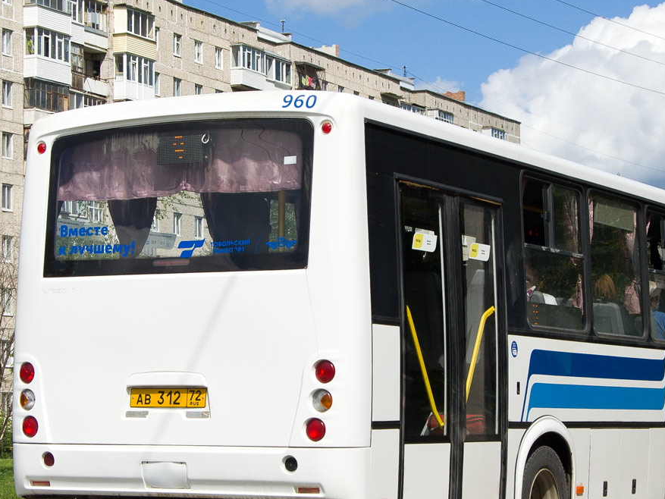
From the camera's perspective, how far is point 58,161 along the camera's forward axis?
972 cm

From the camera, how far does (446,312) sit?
31.0 feet

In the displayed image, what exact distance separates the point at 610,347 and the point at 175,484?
4.46 m

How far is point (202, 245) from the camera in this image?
8.99 m

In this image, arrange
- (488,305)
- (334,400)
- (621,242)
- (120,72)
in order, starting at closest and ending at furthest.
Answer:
(334,400)
(488,305)
(621,242)
(120,72)

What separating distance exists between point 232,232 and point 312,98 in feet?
3.36

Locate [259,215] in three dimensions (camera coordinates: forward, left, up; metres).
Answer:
(8.86, 0.47, 0.22)

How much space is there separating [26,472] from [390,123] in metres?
3.41

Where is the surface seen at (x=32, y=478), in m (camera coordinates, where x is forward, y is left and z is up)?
(9.28, 2.03, -1.55)

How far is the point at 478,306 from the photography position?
984 centimetres

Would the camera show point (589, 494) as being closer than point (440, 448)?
No

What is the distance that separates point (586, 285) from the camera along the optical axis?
11330mm

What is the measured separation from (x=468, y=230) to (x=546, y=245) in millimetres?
1236

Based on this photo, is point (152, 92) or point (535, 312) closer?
point (535, 312)

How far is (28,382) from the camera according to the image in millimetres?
9447

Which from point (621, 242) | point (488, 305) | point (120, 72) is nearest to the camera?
point (488, 305)

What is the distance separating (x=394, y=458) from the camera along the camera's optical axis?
8749 mm

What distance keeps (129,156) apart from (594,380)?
440 cm

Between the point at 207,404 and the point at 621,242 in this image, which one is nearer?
the point at 207,404

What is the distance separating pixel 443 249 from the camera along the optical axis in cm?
957

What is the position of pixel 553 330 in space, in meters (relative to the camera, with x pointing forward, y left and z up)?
(10.77, -1.76, -0.64)

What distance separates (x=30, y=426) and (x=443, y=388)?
9.28 ft

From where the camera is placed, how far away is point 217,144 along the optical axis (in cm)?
909
